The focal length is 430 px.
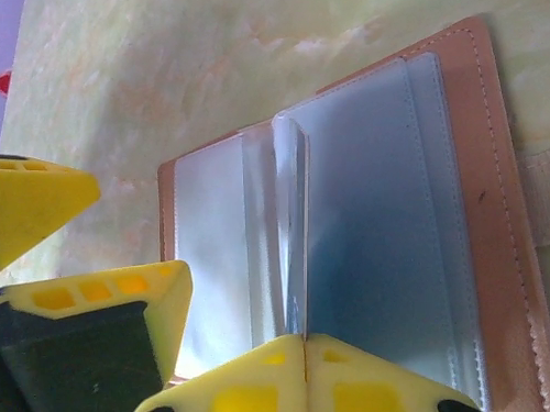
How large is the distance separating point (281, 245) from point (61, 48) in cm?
36.2

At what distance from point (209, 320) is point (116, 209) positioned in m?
0.123

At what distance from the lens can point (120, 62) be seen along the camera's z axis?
299 mm

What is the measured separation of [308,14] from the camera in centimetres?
16.6

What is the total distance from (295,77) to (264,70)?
0.067ft

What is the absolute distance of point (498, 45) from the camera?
11.0 cm

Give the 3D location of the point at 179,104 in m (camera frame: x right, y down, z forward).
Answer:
(-0.051, -0.055, 0.231)

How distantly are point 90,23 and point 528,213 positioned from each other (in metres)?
0.368

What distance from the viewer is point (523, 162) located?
0.103m

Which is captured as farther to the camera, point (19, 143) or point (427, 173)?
point (19, 143)

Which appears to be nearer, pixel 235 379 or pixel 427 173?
pixel 235 379

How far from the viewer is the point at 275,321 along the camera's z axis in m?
0.157

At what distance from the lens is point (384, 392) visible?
2.75 inches

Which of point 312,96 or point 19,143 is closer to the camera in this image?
point 312,96

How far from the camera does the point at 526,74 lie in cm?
10.5

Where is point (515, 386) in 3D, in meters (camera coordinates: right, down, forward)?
(0.056, 0.042, 0.098)

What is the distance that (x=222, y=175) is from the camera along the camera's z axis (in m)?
0.190
